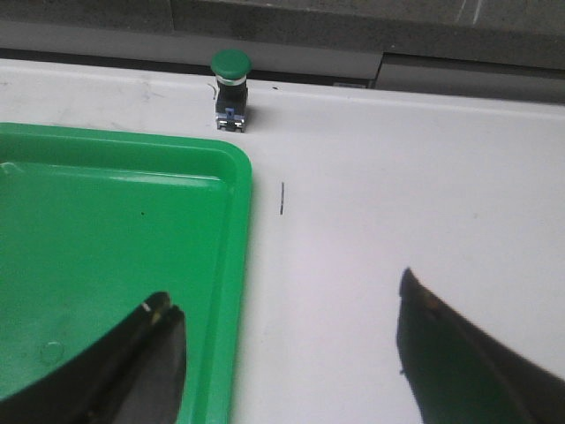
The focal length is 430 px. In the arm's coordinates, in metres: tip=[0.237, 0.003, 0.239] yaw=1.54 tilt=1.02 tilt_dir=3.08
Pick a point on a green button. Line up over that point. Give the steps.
Green button: pixel (230, 64)
Going straight down, the gripper lands: below the picture
Offset right in the picture ≈ -0.042 m
Offset up in the picture ≈ 0.304 m
Picture right, in the arm's axes = (cos(yaw), sin(yaw)) = (cos(1.54), sin(1.54)) = (0.031, 1.000)
Picture up, in the arm's axes = (-sin(yaw), cos(yaw)) = (-1.000, 0.031)
Move = offset right × picture right + offset up × picture up = -0.042 × (0.031, 1.000) + 0.304 × (-1.000, 0.031) = (-0.305, -0.033) m
Target = tip + move = (0.237, 0.003) + (-0.305, -0.033) = (-0.068, -0.030) m
Distance to move = √((-0.305)² + (-0.033)²) = 0.307 m
Lined up before moving (within 0.02 m)? 0.307 ≥ 0.02, so no
